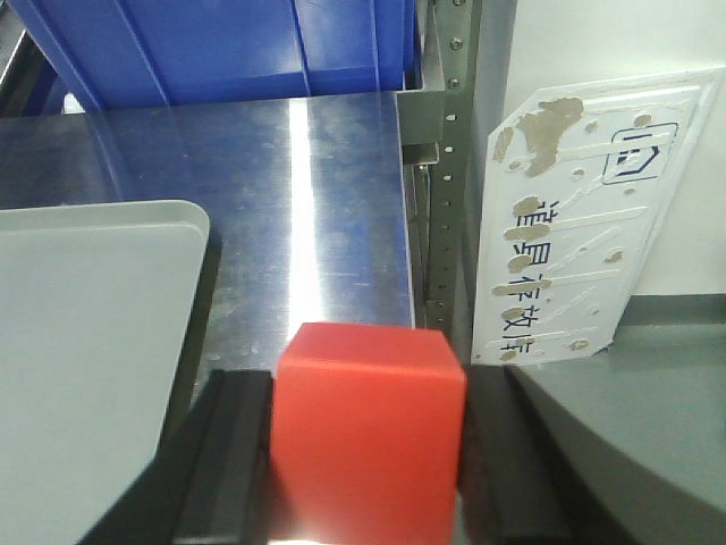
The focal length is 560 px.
**Roughly how much farther back than the red block located at x=370, y=437 is the perforated steel post located at x=455, y=172?**
66.3 centimeters

**Tell me the distance from the viewpoint to the point at x=626, y=386.**
115.7 centimeters

**Need to know the nearer one: the point at x=374, y=337 or the worn white sign located at x=577, y=228.**
the point at x=374, y=337

**The point at x=455, y=231 or the point at x=60, y=58, farther from camera?**
the point at x=455, y=231

**In this picture, how far from the camera is the point at x=715, y=87?**
75.9 centimeters

**How far back from the lens is the point at x=100, y=179?**
45.9 centimeters

